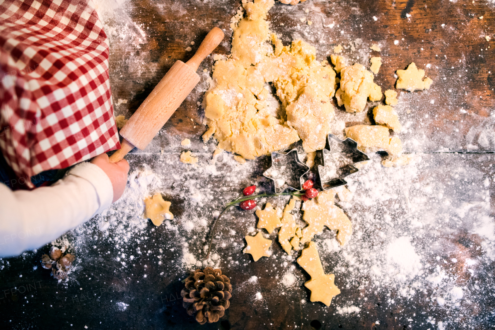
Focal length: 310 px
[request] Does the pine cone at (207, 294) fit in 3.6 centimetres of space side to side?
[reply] no
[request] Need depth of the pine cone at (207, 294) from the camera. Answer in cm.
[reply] 40 centimetres
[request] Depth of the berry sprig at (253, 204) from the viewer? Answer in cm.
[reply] 42 centimetres
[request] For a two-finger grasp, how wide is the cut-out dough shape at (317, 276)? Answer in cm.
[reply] 4 centimetres
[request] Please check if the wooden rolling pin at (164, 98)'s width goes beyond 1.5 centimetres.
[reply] yes
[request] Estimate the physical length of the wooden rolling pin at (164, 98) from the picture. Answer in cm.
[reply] 21 centimetres
